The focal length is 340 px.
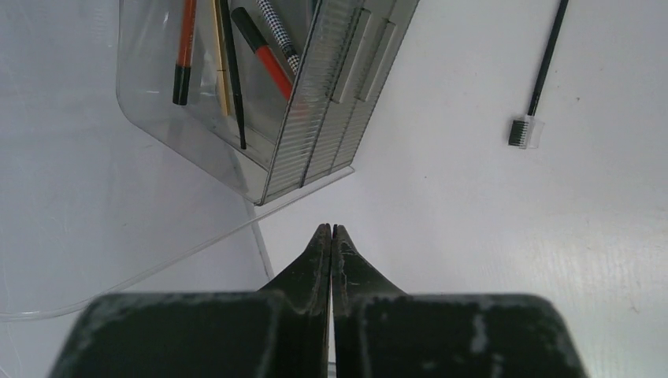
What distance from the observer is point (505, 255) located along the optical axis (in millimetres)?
338

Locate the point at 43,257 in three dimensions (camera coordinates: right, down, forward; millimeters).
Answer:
(-296, 69, 339)

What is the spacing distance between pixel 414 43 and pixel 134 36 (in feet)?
0.917

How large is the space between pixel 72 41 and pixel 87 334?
491 millimetres

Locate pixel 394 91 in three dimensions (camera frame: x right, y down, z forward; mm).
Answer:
(61, -102, 350)

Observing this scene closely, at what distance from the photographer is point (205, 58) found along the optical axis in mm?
310

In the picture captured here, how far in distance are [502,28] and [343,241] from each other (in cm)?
27.0

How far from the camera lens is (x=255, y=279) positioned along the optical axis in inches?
22.04

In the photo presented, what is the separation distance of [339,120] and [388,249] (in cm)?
18.1

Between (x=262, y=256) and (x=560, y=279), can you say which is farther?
(x=262, y=256)

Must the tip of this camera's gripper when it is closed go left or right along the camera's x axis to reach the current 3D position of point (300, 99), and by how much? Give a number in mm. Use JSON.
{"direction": "left", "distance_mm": 23}

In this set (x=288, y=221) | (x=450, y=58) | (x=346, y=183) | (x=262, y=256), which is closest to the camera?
(x=450, y=58)

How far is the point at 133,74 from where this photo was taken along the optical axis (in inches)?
12.95

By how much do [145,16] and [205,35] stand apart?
0.268 feet

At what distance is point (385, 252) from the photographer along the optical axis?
407 mm

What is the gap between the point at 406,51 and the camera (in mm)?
333

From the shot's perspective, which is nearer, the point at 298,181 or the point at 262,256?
the point at 298,181

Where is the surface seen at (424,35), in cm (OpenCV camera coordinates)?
(8.5, -14.7, 32.0)

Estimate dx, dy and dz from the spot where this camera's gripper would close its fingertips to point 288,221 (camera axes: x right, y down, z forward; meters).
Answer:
(-0.064, 0.026, 0.324)

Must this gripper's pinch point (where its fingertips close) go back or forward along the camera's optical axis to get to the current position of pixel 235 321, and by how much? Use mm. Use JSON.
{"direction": "back", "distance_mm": 117}

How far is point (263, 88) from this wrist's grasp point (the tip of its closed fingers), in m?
0.182

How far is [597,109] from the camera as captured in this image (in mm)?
271

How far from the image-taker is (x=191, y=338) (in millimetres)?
31

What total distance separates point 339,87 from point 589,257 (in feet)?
0.879

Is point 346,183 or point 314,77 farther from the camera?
point 346,183

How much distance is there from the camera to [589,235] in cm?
29.7

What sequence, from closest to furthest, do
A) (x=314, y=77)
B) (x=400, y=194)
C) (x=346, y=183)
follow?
(x=314, y=77) < (x=400, y=194) < (x=346, y=183)
